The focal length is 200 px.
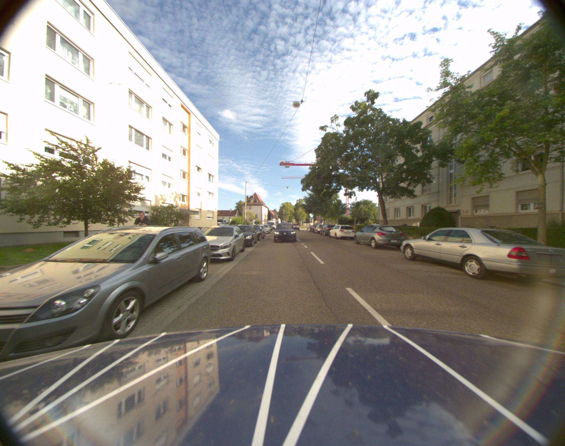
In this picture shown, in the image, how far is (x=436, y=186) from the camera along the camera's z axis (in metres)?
23.7

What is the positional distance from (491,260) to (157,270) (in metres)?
7.61

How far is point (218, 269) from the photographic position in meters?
7.49

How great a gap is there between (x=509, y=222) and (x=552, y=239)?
10428 mm

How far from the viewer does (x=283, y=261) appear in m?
9.11

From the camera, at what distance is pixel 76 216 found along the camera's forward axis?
785 centimetres

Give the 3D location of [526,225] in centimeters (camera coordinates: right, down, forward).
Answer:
(1822, 4, 1487)

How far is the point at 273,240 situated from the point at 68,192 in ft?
46.8

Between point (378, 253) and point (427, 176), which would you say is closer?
point (378, 253)

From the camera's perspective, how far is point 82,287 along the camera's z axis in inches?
99.1

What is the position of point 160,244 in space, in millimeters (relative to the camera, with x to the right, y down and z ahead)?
(-2366, 379, 3821)

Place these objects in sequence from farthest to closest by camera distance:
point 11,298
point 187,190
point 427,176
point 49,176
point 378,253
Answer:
point 187,190, point 427,176, point 378,253, point 49,176, point 11,298

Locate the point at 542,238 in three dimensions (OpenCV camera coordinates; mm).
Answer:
(10350, 538, 7935)

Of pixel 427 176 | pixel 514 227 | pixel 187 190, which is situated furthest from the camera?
pixel 187 190

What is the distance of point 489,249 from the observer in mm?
5204

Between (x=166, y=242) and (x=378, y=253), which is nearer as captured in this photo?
(x=166, y=242)

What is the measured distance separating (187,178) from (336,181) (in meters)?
17.6

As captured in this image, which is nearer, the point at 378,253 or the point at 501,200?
the point at 378,253

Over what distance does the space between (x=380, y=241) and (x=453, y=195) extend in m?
17.3

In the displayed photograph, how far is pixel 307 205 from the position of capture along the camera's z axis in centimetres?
4630

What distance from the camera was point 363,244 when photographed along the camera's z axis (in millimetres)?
13468

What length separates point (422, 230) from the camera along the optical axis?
18.0 m

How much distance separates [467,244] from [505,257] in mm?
1085
